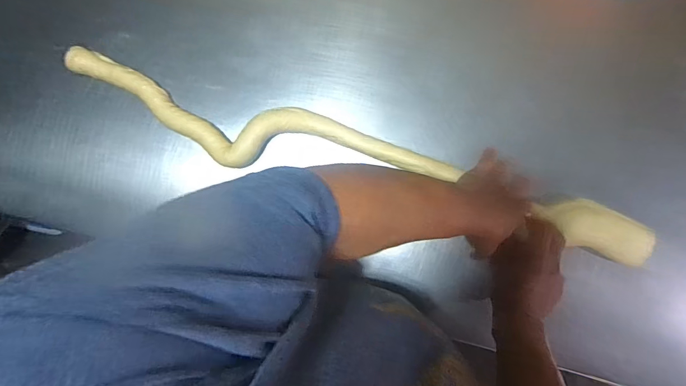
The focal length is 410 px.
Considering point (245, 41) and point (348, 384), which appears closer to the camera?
point (348, 384)

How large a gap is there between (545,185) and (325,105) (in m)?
0.338

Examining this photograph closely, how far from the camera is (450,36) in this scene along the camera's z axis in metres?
0.608

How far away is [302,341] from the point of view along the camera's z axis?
230mm

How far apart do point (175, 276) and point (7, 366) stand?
0.065m

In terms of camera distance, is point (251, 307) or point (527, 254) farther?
point (527, 254)

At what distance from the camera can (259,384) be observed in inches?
6.92

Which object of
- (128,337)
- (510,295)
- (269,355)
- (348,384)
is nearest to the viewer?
(128,337)

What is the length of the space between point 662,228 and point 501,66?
334 millimetres

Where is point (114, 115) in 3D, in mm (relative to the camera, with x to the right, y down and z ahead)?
(-342, -116, 607)

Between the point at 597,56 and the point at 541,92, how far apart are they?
0.351ft

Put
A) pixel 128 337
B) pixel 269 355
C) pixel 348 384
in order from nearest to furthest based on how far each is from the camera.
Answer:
pixel 128 337, pixel 269 355, pixel 348 384

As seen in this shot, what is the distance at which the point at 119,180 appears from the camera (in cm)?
60.9

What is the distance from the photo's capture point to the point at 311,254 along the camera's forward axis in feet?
0.885

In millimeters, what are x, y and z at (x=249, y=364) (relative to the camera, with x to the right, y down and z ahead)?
(-42, 77, 182)

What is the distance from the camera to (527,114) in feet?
1.958

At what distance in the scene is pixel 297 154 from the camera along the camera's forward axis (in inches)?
25.11

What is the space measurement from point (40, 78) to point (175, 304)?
645mm

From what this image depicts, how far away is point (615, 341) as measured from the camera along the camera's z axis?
0.624 m

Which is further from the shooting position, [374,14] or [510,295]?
[374,14]

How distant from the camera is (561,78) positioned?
610 mm

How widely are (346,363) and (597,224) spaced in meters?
0.468

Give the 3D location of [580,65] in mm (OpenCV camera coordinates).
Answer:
(359, -193, 612)
